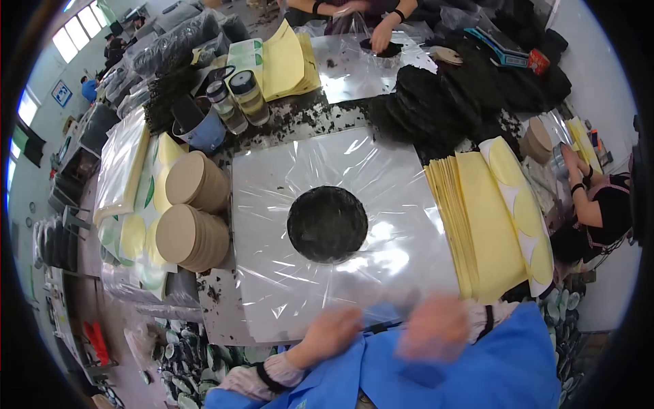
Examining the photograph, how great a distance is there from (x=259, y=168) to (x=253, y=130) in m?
0.151

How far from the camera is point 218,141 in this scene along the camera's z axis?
1.978ft

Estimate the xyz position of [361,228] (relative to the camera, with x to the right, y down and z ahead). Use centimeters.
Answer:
(7.0, 7.3, 44.2)

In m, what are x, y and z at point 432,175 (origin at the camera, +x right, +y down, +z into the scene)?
(0.267, -0.048, 0.491)

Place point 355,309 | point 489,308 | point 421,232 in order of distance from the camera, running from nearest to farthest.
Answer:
point 489,308 → point 355,309 → point 421,232

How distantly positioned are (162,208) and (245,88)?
1.277 ft

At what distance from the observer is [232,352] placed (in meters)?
0.779

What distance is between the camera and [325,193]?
471 millimetres

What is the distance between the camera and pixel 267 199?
52.7 cm

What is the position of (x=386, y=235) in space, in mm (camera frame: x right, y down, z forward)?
(122, 88, 424)

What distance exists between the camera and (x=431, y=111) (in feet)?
1.552

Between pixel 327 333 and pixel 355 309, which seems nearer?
pixel 327 333

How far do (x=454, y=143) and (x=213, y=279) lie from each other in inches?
31.07

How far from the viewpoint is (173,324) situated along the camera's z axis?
1008 mm

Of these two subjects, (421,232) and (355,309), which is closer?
(355,309)

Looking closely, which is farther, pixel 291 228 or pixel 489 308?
pixel 291 228

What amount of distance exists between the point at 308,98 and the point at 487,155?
24.04 inches

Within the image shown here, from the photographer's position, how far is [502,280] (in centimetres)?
40.0

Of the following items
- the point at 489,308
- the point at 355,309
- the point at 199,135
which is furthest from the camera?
the point at 199,135

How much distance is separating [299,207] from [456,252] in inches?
15.79

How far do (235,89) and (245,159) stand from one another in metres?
0.212

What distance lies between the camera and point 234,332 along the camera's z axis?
41.2 centimetres

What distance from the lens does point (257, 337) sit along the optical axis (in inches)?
16.18
